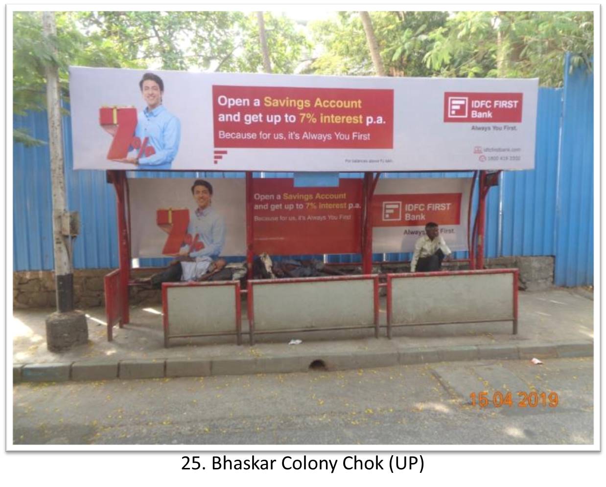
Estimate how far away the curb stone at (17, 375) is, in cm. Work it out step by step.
Endpoints: (18, 364), (17, 383)
Real size ≈ 22.1 cm
Apparent size = sqrt((18 - 17)^2 + (383 - 364)^2) = 19 px
Focal length ≈ 390 px
Depth = focal length * real size / apparent size = 390 * 22.1 / 19 = 453.6 cm
